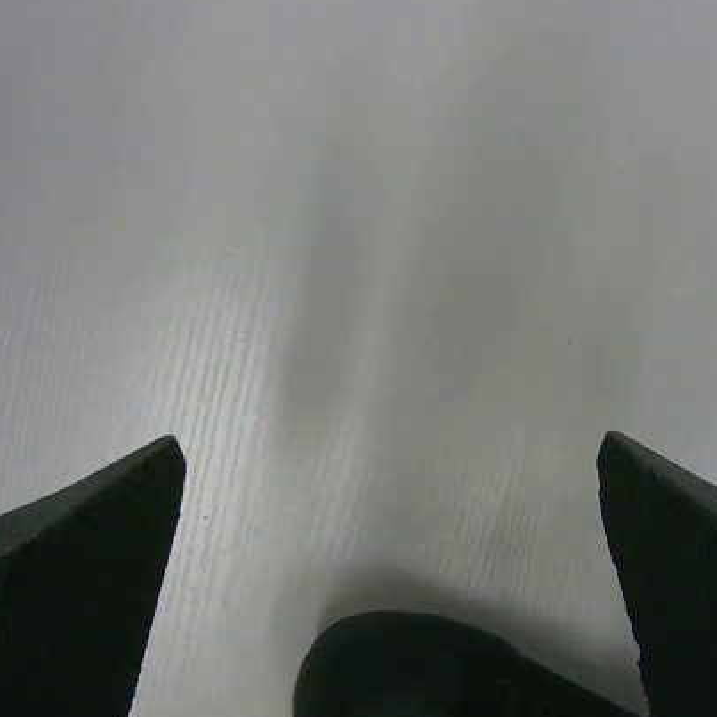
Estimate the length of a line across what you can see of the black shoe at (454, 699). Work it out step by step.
Actual size ≈ 12.8 cm
Opposite edges: (296, 699), (600, 699)
Size in pixels = 600 - 296 = 304 px
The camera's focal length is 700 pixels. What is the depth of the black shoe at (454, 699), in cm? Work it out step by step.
Distance from the camera = focal length · actual size / size in pixels = 700 · 12.8 / 304 = 29.5 cm
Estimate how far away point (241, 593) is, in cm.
29.9
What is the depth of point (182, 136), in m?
0.29
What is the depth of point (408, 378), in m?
0.30
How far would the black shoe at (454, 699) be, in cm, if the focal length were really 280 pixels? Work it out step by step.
Distance from the camera = focal length · actual size / size in pixels = 280 · 12.8 / 304 = 11.8 cm
